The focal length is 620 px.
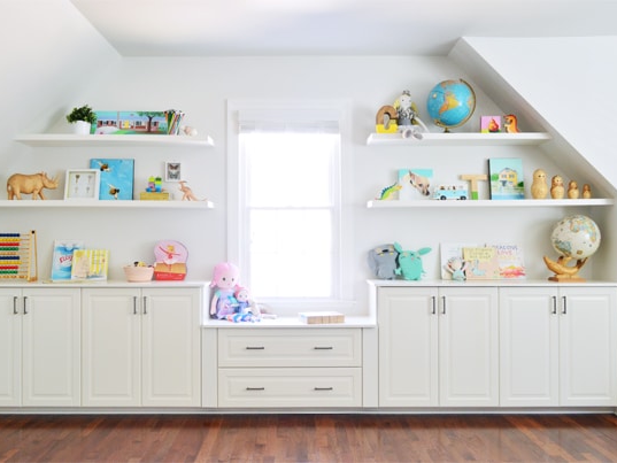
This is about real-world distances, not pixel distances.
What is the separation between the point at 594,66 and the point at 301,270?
2.40m

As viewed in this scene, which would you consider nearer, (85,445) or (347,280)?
(85,445)

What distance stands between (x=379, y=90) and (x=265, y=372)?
216 cm

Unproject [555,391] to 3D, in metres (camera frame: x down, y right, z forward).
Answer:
(1.03, 1.60, 4.05)

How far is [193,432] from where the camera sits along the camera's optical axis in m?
3.69

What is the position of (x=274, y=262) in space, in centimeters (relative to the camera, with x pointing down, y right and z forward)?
(23, -25, 448)

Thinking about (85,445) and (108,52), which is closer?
(85,445)

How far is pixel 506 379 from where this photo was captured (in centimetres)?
404

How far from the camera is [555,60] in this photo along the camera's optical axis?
4122 millimetres

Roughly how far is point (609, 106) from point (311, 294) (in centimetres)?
237

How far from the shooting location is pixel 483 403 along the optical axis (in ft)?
13.2

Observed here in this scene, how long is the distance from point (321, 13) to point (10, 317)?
2.75 metres

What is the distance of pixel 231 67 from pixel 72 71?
1.10 metres

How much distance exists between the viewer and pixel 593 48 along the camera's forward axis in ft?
13.6

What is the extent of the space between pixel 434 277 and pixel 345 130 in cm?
124

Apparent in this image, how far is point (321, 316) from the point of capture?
13.2ft

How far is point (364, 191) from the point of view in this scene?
4.48 metres

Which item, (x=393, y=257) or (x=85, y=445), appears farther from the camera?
(x=393, y=257)

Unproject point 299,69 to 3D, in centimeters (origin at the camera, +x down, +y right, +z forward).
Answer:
(-118, -7, 447)

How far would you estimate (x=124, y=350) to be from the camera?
13.0 feet

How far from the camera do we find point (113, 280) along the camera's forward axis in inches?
171
